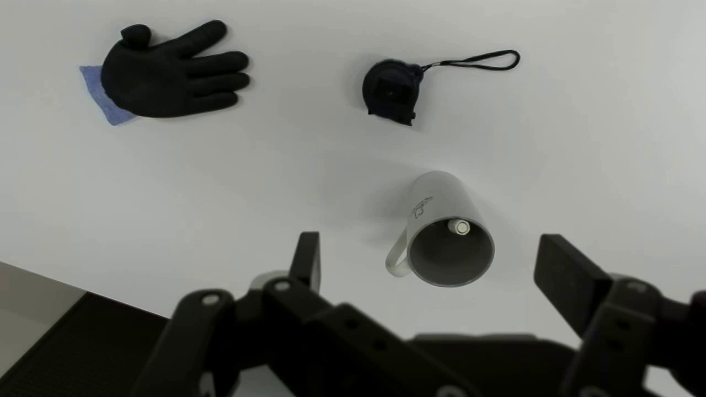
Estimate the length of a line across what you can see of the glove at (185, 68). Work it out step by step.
Real size ≈ 15.6 cm
Opposite edges: (101, 73), (246, 65)
Apparent size = sqrt((246 - 101)^2 + (73 - 65)^2) = 145 px
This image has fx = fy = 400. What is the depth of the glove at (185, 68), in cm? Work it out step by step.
Depth = focal length * real size / apparent size = 400 * 15.6 / 145 = 43.0 cm
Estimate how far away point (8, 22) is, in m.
0.449
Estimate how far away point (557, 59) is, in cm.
42.8
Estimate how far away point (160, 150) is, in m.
0.508
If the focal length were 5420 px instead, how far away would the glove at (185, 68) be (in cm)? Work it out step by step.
Depth = focal length * real size / apparent size = 5420 * 15.6 / 145 = 583.1 cm
